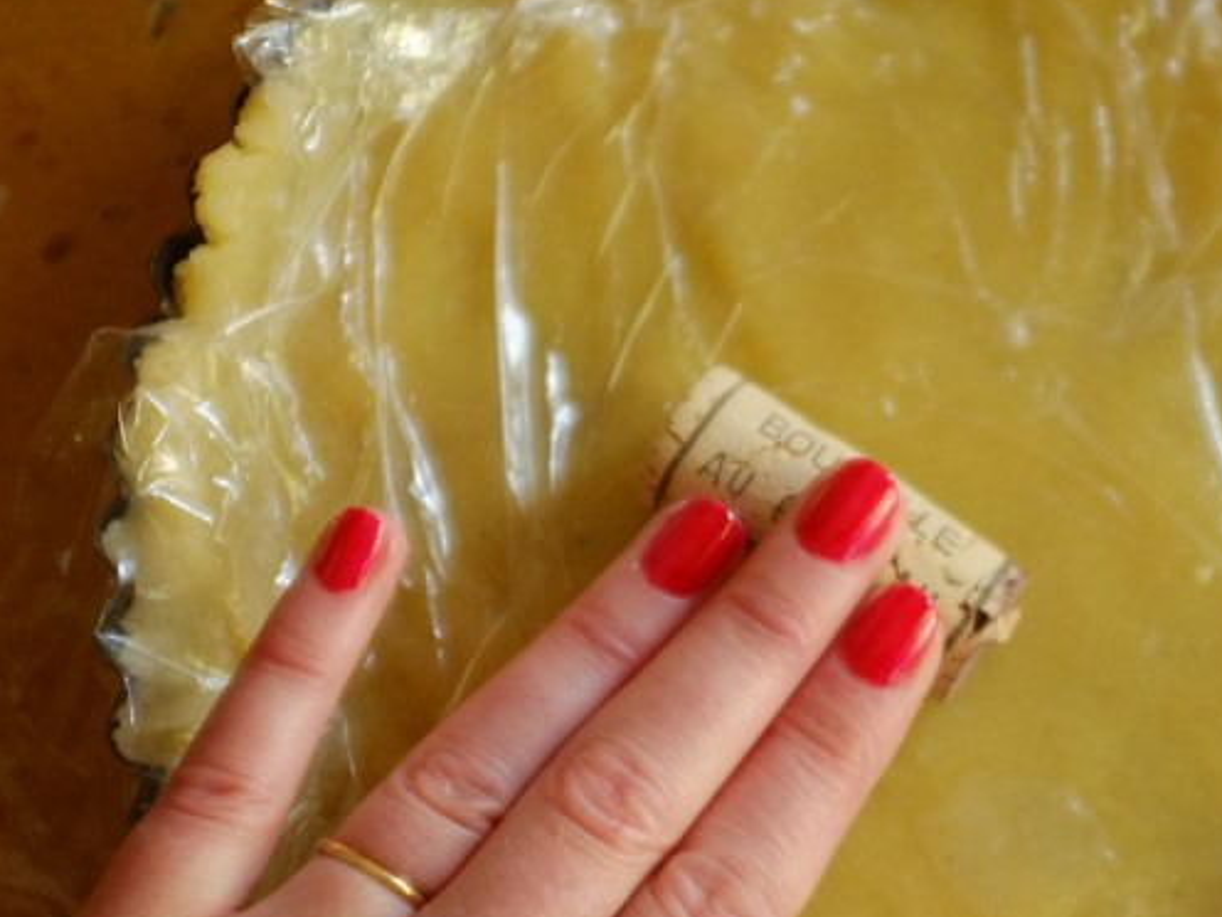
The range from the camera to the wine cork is 30.2 cm.
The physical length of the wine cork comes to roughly 4.5 cm.
